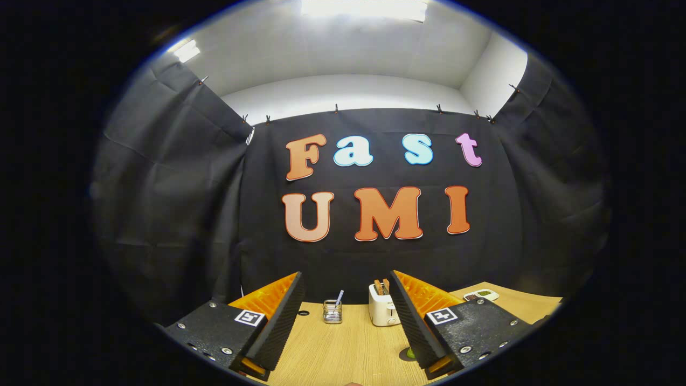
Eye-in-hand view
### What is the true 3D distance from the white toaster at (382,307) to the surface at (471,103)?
About 268.8 cm.

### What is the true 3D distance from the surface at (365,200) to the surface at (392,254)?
About 34.8 cm.

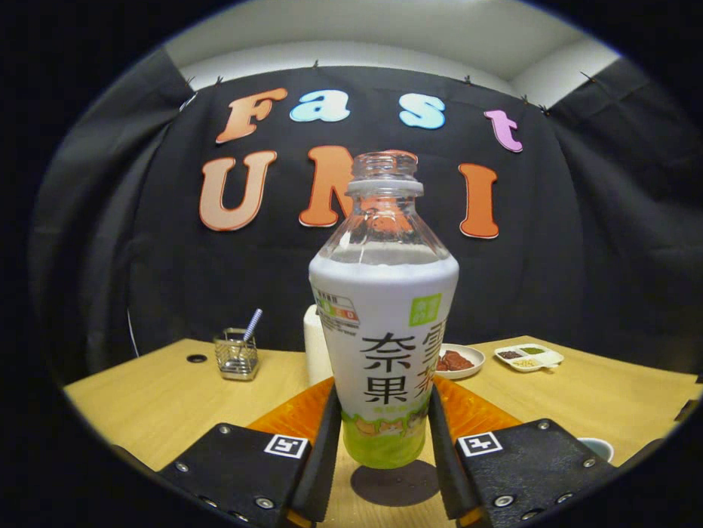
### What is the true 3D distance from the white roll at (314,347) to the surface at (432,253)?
About 34.5 cm.

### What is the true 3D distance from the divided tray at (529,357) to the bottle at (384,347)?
About 57.2 cm.

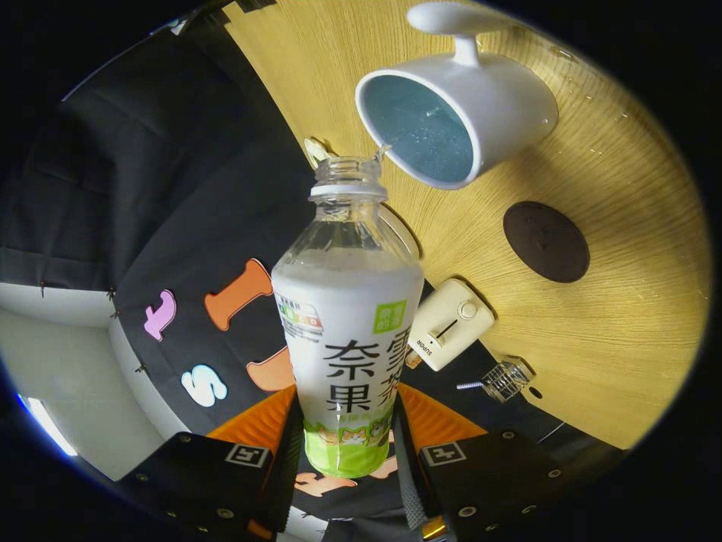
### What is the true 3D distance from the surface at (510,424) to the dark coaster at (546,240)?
About 84.4 cm.

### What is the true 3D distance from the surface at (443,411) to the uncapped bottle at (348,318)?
About 8.1 cm.

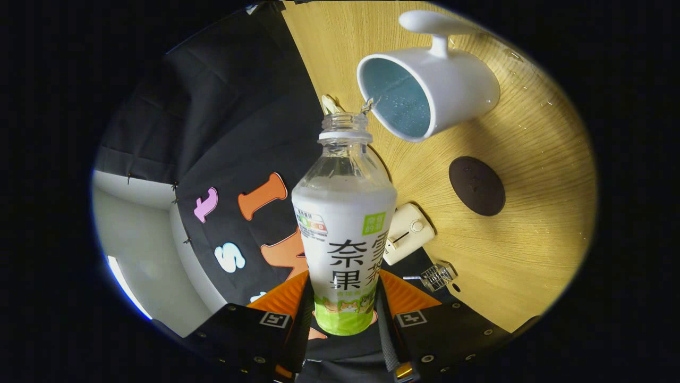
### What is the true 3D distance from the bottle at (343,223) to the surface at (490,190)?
About 20.6 cm.

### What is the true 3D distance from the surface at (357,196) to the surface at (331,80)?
About 51.8 cm.

